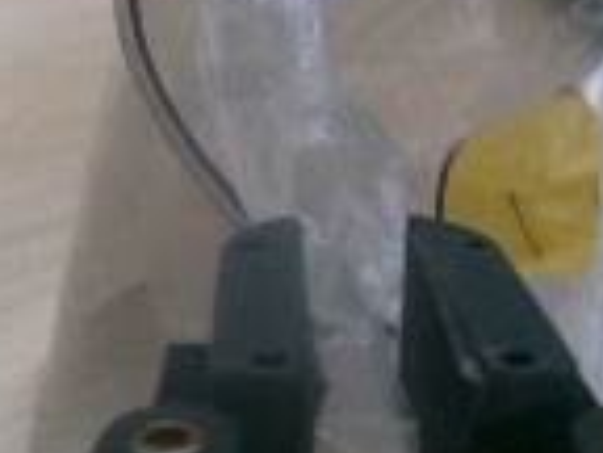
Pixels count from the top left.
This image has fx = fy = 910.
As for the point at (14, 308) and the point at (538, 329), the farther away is the point at (14, 308).
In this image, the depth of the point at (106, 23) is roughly 0.41 m.
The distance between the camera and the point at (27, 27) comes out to 0.39 m.
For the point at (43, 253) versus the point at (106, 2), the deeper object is the point at (106, 2).
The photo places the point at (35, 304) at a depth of 0.30 m.
